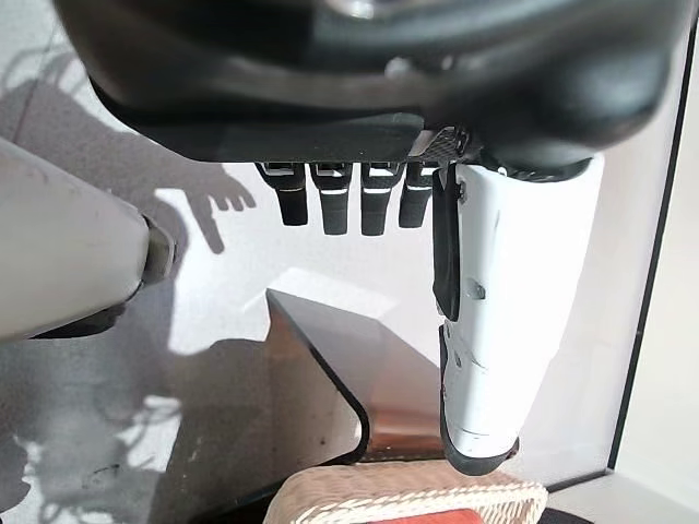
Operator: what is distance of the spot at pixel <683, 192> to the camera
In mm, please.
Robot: 1459 mm, roughly.
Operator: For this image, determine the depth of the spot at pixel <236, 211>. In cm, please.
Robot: Around 55.6 cm.
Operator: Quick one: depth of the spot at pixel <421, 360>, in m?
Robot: Estimated at 0.570 m.
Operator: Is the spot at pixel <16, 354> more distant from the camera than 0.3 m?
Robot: yes
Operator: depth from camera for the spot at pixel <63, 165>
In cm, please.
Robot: Maybe 43.9 cm.
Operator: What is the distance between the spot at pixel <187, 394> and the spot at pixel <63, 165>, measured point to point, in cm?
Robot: 35.2 cm
